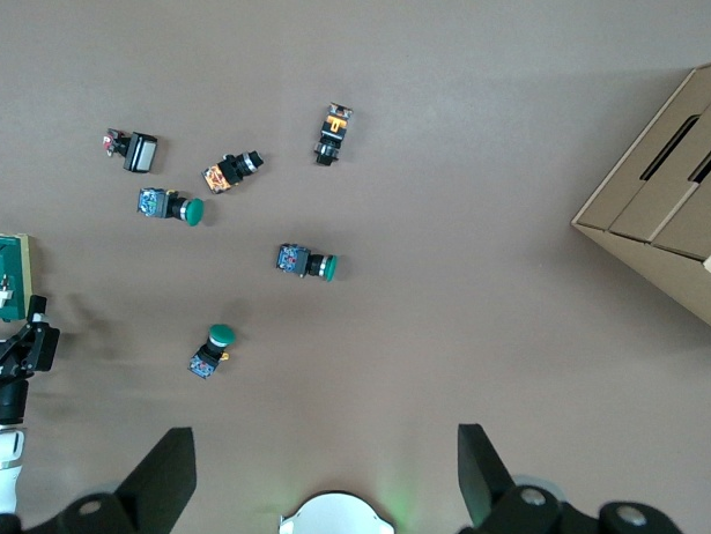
Operator: Report the depth value at the surface at (161, 264). Report lengths in centimetres. Number only.
Robot: 64.3
Operator: How far back from the lens is the surface at (445, 319) (centimetres)? Number only.
Robot: 65.2
Operator: Work out how far the surface at (361, 8) is from the camera's viewpoint. Report lengths in centimetres. Number only.
Robot: 55.9
Operator: Q: distance between the surface at (475, 116) and the surface at (361, 8) (centimetres)? Number only.
Robot: 19.8
Operator: So which is further, the surface at (639, 155) or the surface at (72, 282)?
Robot: surface at (72, 282)
Operator: Is the surface at (475, 116) nearer the camera than the surface at (112, 444), or is it the reverse?
Robot: surface at (475, 116)
Operator: The surface at (112, 444) is how far from the surface at (639, 155) (centimetres)? Number only.
Robot: 87.7
